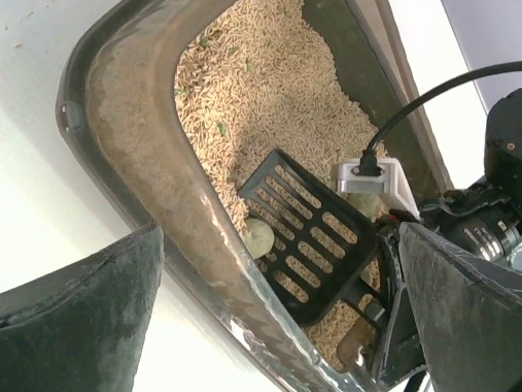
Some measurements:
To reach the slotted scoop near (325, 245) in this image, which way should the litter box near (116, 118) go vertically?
down
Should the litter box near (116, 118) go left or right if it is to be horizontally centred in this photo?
right
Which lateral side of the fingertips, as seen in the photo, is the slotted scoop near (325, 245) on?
right
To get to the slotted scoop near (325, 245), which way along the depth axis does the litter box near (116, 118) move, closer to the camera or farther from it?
farther
